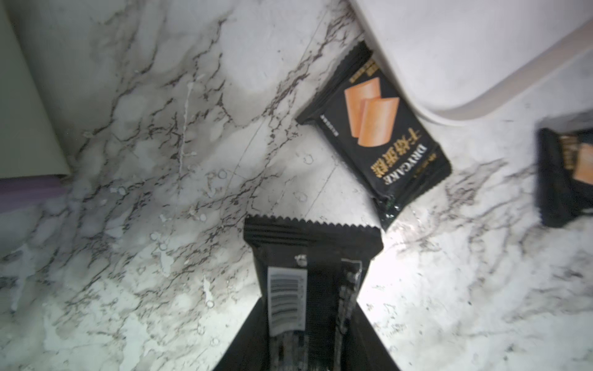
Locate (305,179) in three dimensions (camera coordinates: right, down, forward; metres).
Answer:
(0.002, -0.005, 0.121)

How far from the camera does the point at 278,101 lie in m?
0.11

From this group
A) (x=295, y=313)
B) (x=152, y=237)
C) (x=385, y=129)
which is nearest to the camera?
(x=295, y=313)

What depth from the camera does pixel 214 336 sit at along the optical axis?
0.453 feet

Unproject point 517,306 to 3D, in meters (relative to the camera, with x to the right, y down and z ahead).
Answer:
(0.140, 0.072, 0.135)

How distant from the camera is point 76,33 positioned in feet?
0.35

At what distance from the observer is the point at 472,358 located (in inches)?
5.54

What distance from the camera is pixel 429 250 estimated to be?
12.8 centimetres

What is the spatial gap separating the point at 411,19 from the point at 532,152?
99mm

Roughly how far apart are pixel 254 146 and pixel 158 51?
2.64 inches

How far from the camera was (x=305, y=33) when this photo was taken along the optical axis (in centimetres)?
10.8

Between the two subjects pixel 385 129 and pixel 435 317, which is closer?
pixel 385 129

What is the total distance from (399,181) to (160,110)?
13.5 centimetres

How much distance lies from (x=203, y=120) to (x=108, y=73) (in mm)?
54

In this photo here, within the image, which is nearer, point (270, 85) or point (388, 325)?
point (270, 85)

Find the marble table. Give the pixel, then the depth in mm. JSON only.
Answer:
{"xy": [128, 160], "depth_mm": 119}

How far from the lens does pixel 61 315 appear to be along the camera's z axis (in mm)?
136

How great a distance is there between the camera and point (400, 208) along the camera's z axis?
0.385ft
